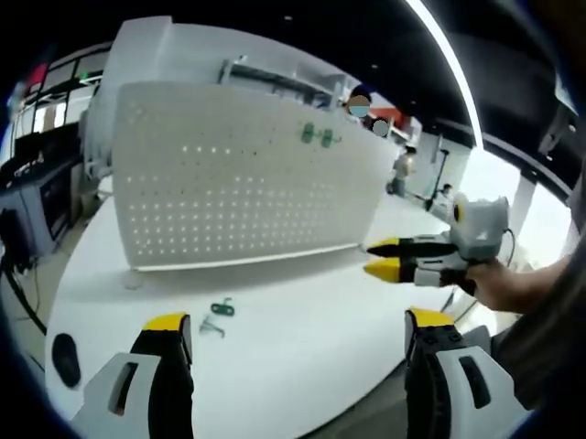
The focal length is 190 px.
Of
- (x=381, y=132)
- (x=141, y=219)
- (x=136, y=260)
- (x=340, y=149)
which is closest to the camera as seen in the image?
(x=141, y=219)

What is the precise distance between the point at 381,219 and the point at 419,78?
10.184 ft

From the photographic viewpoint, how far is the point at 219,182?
1.090 ft

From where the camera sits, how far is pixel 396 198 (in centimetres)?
179.5

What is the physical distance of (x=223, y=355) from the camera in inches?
9.29

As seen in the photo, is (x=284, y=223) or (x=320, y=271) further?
(x=320, y=271)

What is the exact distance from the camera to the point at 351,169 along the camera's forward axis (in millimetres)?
476

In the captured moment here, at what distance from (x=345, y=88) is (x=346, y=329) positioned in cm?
302.2

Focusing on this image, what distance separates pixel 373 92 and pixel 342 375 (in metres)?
4.499

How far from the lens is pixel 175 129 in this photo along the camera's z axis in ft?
0.801

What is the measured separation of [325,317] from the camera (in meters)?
0.357

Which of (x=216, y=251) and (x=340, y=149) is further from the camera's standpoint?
(x=340, y=149)

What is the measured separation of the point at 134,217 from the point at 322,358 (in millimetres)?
420

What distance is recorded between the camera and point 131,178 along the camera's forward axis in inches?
9.37

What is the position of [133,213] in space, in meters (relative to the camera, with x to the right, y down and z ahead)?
(-0.299, -0.019, 0.266)

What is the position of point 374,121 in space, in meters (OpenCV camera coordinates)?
(1.528, -1.981, 3.160)

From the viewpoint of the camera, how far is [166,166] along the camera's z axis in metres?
0.266
